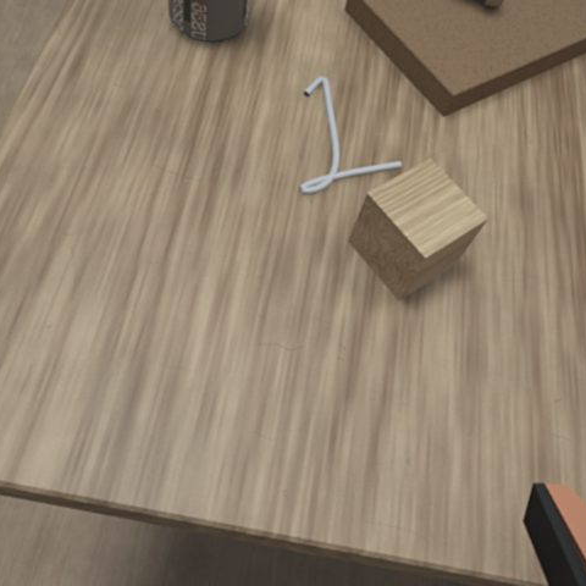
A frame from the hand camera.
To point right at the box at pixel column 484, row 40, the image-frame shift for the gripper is up.
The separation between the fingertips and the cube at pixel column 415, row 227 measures 21.5 centimetres.
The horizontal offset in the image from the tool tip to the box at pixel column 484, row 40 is 13.4 centimetres to the right.
